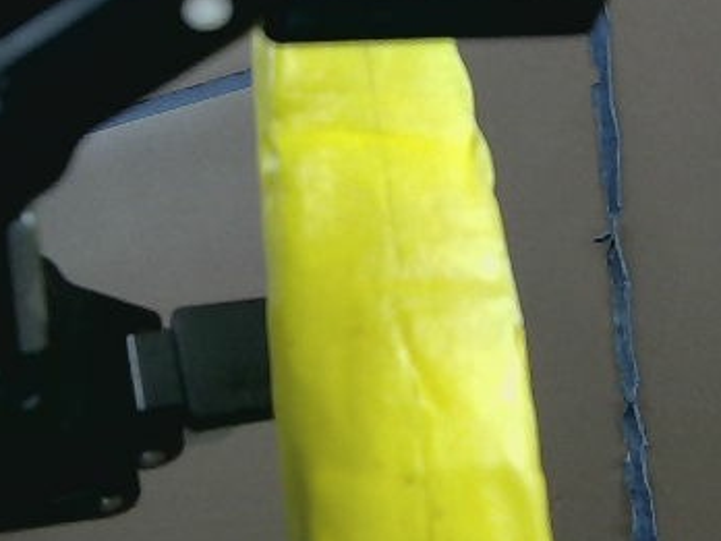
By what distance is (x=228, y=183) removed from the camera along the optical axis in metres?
0.46

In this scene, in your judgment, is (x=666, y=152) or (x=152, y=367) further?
(x=666, y=152)

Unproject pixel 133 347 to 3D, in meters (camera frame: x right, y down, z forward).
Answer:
(-0.041, 0.014, 0.173)

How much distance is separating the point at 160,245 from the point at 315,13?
0.39 m

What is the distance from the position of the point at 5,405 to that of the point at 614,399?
0.824 feet

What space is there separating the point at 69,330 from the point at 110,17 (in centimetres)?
8.1

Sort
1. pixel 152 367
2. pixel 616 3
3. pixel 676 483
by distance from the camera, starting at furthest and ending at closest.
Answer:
pixel 616 3 → pixel 676 483 → pixel 152 367

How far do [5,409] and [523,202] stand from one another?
0.892ft

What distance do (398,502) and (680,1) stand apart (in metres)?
0.30

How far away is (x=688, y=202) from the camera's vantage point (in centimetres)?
34.3

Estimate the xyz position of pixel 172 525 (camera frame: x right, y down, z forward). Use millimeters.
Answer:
(-83, 112, 428)

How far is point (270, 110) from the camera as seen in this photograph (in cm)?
14.1

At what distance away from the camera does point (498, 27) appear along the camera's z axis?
0.10 meters

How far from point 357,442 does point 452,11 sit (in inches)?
2.24

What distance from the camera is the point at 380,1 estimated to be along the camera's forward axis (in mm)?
92

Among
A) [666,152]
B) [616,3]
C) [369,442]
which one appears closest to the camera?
[369,442]

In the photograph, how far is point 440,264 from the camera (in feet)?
0.43

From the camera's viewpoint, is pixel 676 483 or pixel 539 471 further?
pixel 676 483

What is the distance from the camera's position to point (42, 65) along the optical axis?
9.1 centimetres

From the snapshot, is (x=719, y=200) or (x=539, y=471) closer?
(x=539, y=471)

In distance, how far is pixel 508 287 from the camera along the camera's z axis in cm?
13.4

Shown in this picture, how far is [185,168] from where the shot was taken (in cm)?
47.7

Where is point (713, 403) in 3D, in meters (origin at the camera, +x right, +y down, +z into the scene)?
(0.117, 0.044, 0.324)
